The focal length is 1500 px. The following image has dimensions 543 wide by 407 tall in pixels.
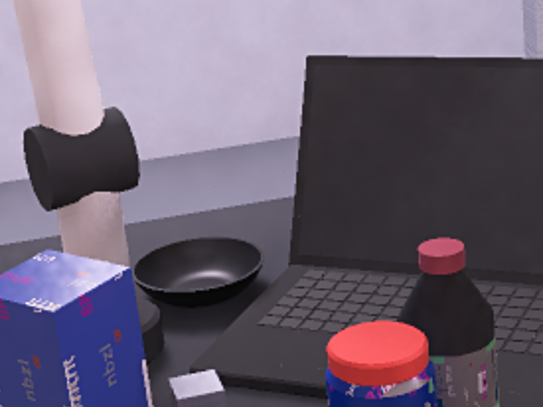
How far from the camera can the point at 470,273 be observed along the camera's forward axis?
1.298 meters

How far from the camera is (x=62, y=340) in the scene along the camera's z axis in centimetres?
87.6

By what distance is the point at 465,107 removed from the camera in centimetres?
131.1

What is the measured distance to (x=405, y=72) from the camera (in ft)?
4.383

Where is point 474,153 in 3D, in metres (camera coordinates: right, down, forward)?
(0.174, -0.043, 1.304)

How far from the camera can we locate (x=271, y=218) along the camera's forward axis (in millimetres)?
1510

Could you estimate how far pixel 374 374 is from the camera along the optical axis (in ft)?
2.891

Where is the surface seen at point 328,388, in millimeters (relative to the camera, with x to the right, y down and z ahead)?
(34, 111, 907)

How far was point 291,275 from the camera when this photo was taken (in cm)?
134.4

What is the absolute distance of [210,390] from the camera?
3.632 feet

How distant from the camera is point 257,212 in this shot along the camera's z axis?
1.529m
